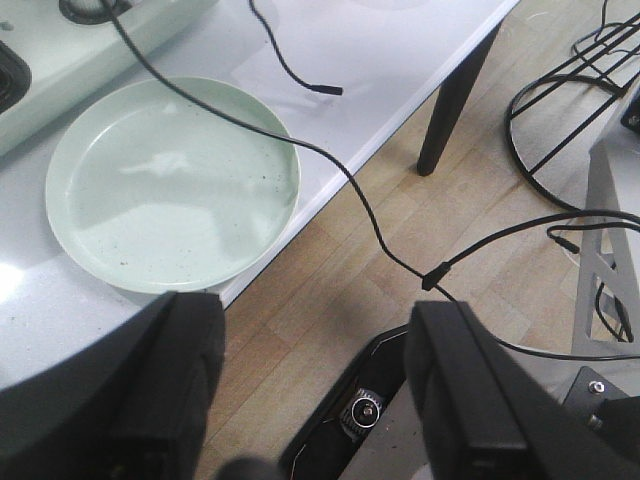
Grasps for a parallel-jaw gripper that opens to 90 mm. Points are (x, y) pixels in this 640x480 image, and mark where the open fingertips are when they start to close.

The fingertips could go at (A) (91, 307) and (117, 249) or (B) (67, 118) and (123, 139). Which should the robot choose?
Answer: A

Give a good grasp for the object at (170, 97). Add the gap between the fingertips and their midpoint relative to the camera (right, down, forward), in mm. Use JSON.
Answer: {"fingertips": [[264, 205], [312, 224]], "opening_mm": 40, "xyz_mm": [-25, -2, 376]}

